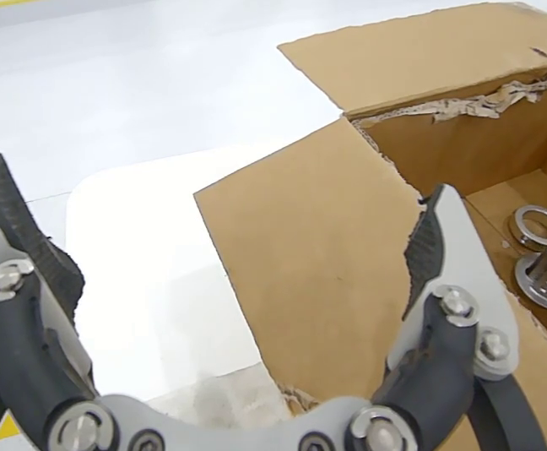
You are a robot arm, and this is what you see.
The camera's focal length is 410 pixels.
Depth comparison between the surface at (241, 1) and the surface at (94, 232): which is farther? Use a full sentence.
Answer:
As for the surface at (241, 1) and the surface at (94, 232), the farther away is the surface at (241, 1).
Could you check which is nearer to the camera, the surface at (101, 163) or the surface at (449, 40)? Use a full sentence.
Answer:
Between the surface at (449, 40) and the surface at (101, 163), the nearer to the camera turns out to be the surface at (449, 40).
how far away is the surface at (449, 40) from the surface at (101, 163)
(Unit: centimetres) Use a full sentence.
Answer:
The actual distance between the surface at (101, 163) and the surface at (449, 40) is close to 126 cm.
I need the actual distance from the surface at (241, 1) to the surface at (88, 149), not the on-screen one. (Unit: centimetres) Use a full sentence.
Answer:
Going straight from the surface at (241, 1) to the surface at (88, 149) covers 139 cm.
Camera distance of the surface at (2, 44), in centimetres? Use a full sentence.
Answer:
The surface at (2, 44) is at a depth of 184 cm.
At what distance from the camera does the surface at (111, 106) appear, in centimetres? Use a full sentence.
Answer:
The camera depth at the surface at (111, 106) is 156 cm.
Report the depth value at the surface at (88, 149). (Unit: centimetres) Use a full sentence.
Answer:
The range from the camera to the surface at (88, 149) is 140 cm.
